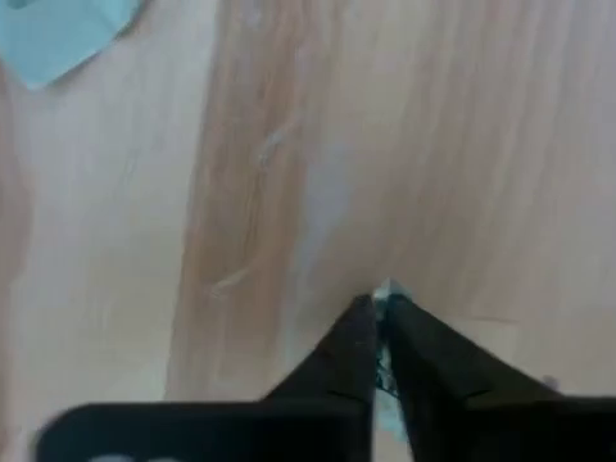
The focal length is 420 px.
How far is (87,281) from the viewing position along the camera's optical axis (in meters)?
0.10

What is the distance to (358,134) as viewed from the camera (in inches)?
3.74

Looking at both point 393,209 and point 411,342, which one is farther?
point 393,209

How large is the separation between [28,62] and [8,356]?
0.07m

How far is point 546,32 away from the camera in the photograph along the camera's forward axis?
93 mm

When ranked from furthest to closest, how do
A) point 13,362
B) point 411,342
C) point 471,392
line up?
point 13,362 > point 411,342 > point 471,392

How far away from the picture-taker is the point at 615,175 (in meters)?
0.10

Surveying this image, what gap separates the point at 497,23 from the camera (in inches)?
3.63

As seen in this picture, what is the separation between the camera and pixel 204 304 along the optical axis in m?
0.10

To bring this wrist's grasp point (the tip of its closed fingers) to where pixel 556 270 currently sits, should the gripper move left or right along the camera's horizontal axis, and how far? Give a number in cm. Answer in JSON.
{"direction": "right", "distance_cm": 4.9}

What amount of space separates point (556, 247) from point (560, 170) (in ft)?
0.07

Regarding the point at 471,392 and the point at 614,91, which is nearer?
the point at 471,392

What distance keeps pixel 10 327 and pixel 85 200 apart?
0.03m

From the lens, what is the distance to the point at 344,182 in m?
0.10

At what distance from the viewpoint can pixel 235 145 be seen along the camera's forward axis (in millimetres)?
93

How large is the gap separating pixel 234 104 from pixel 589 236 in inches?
3.85

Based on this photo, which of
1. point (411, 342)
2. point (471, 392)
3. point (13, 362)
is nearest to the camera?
point (471, 392)

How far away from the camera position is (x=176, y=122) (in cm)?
9.1

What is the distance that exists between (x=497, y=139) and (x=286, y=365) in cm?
7.7

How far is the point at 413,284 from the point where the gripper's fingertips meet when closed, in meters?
0.01

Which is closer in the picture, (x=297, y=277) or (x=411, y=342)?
(x=411, y=342)

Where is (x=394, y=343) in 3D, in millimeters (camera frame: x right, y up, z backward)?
(20, -25, -92)

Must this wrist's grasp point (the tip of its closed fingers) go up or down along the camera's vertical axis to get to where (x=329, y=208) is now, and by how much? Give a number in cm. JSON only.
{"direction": "up", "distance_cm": 2.5}

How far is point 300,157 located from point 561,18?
0.228 feet

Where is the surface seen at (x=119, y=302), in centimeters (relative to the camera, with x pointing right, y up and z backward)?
(-4.3, -1.6, -9.9)

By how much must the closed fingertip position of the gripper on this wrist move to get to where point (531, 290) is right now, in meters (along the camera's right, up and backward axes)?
(0.043, 0.004, 0.000)

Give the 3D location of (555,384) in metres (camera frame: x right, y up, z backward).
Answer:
(0.073, -0.045, -0.116)
